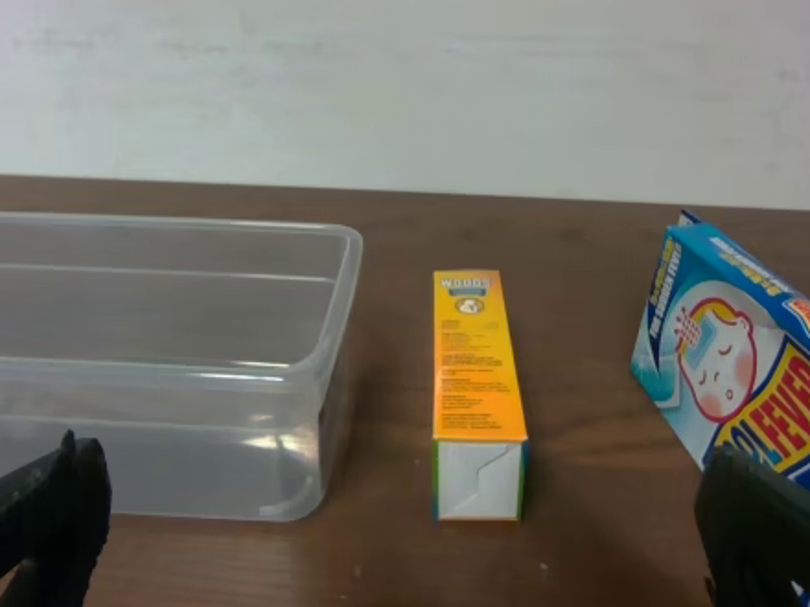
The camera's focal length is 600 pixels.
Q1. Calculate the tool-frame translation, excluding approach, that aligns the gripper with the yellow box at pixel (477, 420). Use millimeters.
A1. 32 millimeters to the right, then 96 millimeters down

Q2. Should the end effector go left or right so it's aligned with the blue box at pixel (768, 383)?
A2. Right

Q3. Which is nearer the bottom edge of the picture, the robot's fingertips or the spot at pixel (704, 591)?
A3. The spot at pixel (704, 591)

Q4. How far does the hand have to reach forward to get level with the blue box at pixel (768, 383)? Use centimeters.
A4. 14.7 centimeters

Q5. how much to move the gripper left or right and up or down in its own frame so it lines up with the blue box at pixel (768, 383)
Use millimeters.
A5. 161 millimeters to the right, then 81 millimeters down

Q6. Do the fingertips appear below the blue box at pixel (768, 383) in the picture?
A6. Yes

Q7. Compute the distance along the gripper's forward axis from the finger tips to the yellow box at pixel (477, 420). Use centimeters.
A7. 14.0 centimeters

